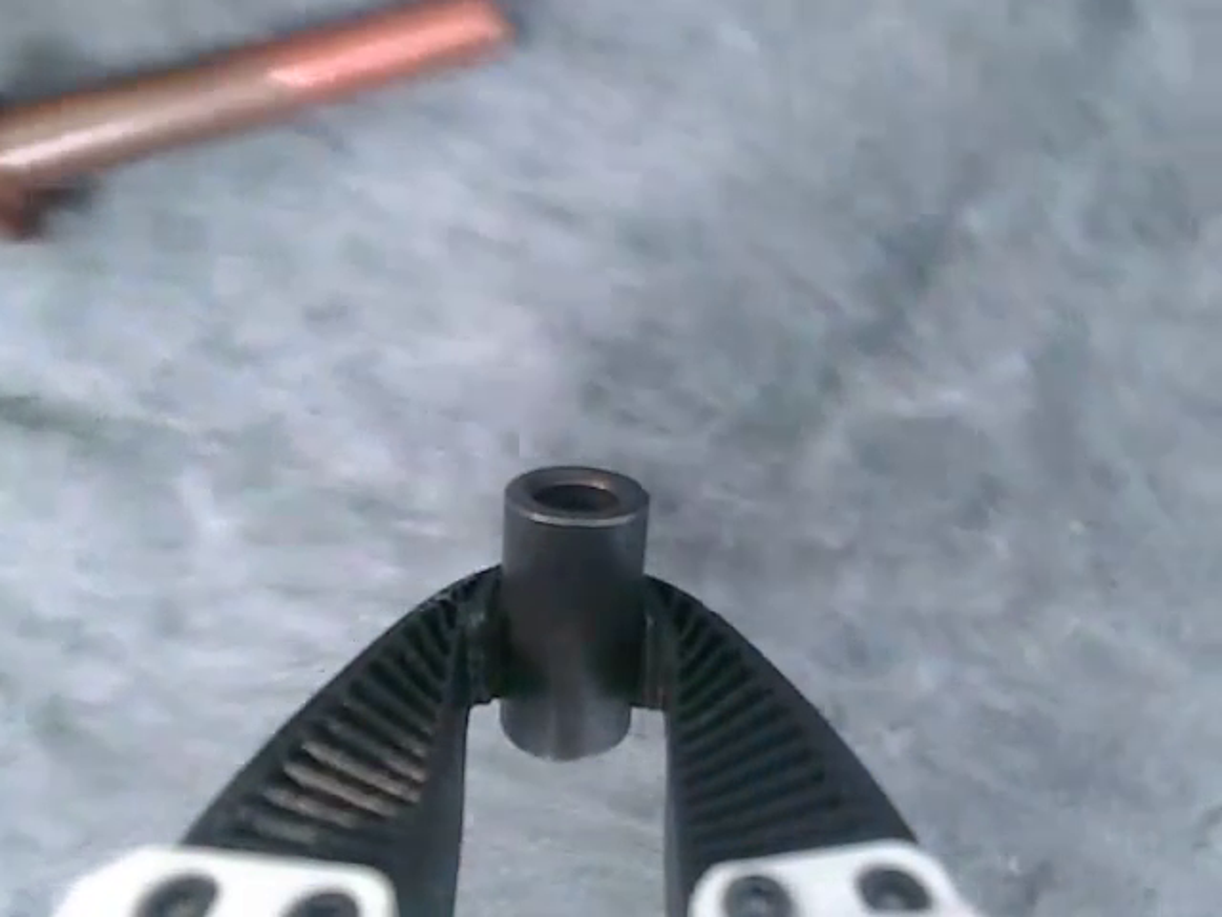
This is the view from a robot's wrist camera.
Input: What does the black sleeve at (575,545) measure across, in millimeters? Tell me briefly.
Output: The width of the black sleeve at (575,545) is 19mm.
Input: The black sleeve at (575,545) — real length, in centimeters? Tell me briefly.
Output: Physically, the black sleeve at (575,545) is about 3.9cm in length.
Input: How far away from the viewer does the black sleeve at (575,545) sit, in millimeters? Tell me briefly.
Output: The black sleeve at (575,545) has a depth from the camera of 106mm.
